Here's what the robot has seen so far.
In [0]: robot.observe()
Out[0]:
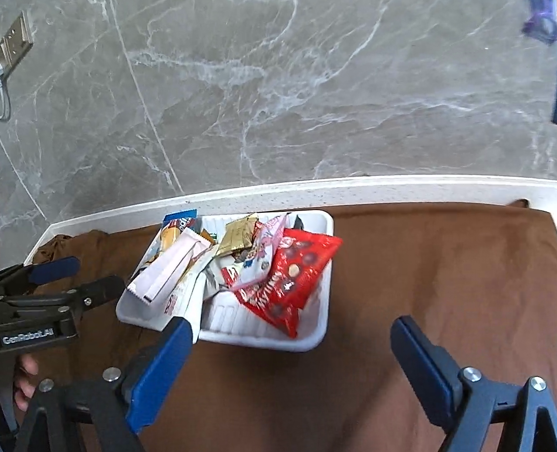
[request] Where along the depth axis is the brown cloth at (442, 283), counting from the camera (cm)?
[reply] 26.3
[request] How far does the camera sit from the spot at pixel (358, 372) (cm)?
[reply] 21.8
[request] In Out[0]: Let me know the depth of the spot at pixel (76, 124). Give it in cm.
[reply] 32.1
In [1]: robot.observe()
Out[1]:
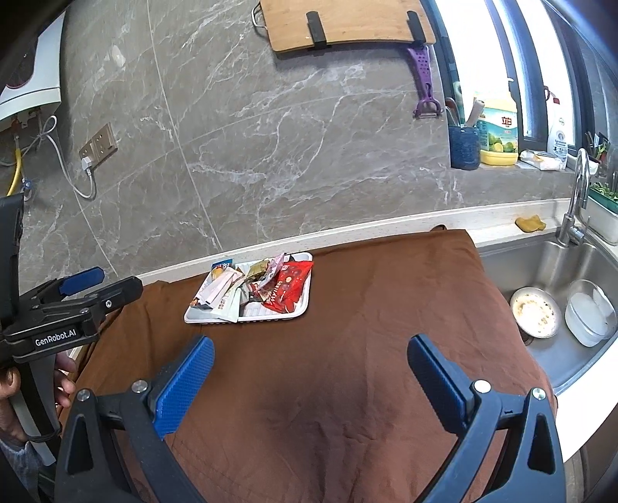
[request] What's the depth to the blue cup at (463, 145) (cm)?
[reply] 40.7
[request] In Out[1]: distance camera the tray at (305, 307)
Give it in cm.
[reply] 40.2
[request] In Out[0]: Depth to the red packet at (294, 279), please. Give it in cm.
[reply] 26.5
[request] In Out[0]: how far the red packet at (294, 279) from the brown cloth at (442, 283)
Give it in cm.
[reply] 17.5
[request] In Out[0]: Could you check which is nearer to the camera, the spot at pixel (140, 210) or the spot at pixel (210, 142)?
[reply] spot at pixel (210, 142)
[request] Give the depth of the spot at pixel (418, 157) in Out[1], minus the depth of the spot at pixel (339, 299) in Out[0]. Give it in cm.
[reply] 15.6
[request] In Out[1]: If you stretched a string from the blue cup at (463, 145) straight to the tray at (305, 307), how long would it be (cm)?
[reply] 50.0
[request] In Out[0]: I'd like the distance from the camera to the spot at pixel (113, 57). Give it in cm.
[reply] 25.4
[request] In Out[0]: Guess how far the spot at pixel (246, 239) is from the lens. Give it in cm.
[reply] 31.3
